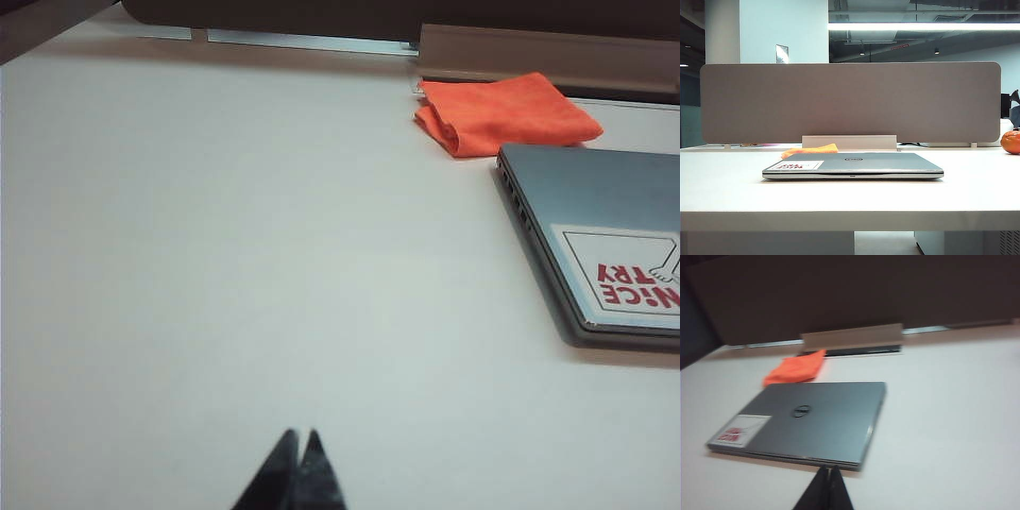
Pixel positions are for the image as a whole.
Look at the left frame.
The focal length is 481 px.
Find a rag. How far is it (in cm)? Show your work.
Position in the image: (505, 113)
Opposite edges: (417, 121), (582, 110)
Size in pixels = √((582 - 417)² + (121 - 110)²) = 165 px
Actual size ≈ 17.3 cm
Distance from the camera = focal length · actual size / size in pixels = 481 · 17.3 / 165 = 50.4 cm
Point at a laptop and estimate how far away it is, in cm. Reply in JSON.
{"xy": [606, 243], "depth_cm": 32.9}
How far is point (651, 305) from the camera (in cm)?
28.2
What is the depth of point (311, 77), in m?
0.627
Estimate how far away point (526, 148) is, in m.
0.438
